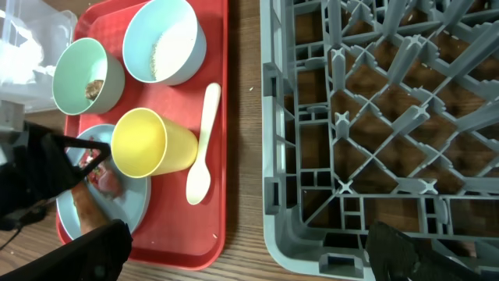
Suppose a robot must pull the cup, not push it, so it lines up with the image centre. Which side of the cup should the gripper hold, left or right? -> Right.
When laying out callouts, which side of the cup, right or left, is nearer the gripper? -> Right.
